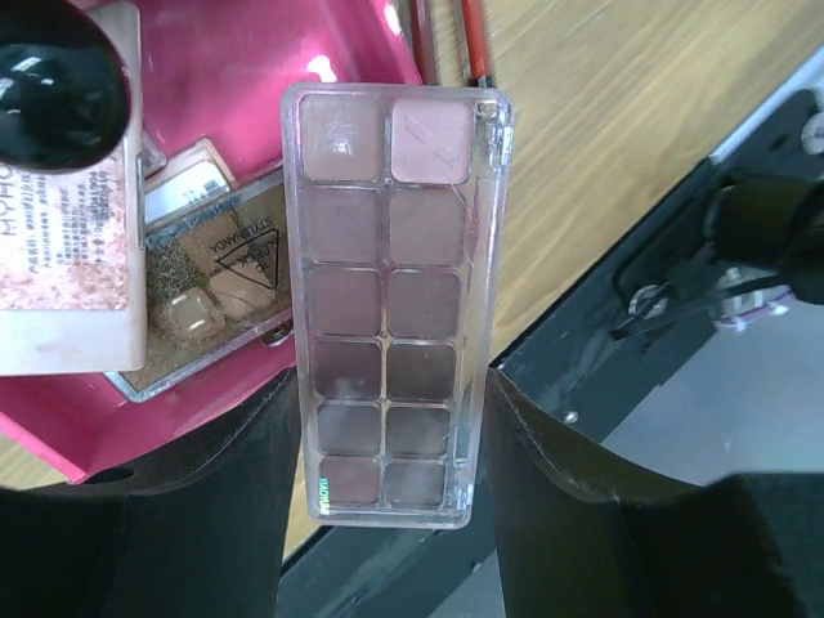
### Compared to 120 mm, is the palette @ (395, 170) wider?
nope

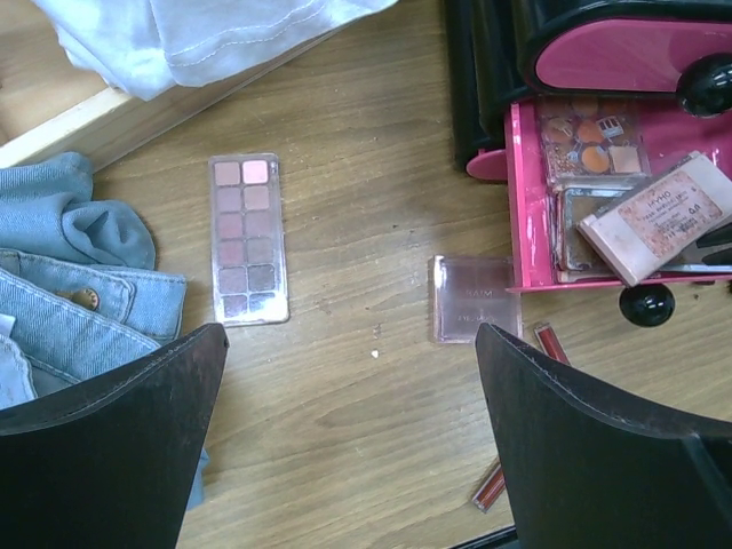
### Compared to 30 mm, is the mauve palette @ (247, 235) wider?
yep

